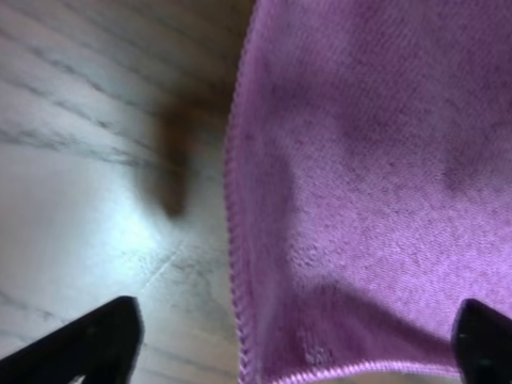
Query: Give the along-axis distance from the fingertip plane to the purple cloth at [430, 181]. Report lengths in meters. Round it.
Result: About 0.05 meters.
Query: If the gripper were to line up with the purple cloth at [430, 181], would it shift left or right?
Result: Right.
